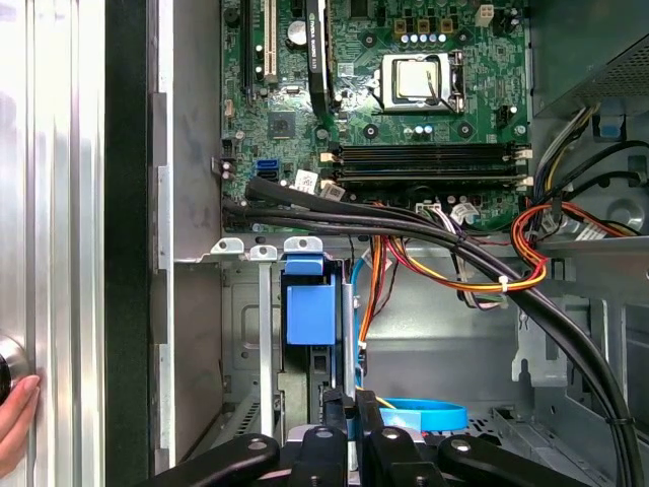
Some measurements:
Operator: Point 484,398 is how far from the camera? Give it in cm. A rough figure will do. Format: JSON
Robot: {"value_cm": 33}
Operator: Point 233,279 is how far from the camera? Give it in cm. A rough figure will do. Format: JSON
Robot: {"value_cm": 33}
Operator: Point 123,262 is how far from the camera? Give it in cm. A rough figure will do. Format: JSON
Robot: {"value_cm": 16}
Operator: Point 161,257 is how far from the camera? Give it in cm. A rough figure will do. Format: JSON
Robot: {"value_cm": 17}
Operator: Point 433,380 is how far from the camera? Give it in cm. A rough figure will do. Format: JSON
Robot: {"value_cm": 33}
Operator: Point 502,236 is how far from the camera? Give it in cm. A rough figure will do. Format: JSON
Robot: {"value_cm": 31}
